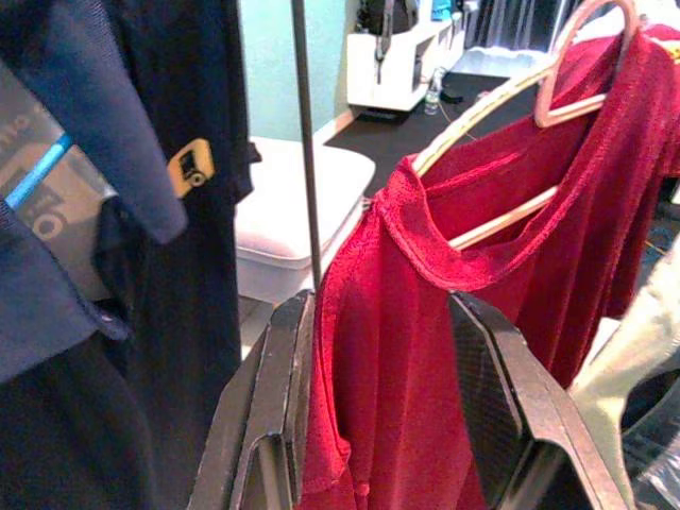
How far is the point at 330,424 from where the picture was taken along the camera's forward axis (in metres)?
0.24

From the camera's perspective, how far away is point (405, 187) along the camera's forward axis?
0.21 metres

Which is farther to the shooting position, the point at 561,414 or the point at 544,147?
the point at 544,147

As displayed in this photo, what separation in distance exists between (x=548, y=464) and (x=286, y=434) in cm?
4.2

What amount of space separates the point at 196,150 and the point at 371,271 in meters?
0.20

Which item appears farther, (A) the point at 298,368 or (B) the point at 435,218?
(B) the point at 435,218

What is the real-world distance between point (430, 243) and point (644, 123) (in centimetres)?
15.8

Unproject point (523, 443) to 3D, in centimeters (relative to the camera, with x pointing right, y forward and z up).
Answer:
(3.0, 6.9, -3.2)

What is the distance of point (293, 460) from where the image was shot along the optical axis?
0.229 feet

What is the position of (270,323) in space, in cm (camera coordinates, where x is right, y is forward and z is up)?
(-1.5, 9.3, -1.6)

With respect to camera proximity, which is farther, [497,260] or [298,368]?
[497,260]

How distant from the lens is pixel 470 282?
0.762ft

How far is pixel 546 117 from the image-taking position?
232 millimetres

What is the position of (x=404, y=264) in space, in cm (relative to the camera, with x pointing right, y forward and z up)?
(3.3, 22.1, -0.9)

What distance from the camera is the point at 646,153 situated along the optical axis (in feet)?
0.86

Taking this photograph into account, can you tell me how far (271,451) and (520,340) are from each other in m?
0.05

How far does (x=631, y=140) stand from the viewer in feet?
0.86

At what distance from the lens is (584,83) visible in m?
0.24

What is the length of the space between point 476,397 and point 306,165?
0.65 m

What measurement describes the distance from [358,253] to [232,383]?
0.456 feet

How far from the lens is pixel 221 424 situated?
0.238ft
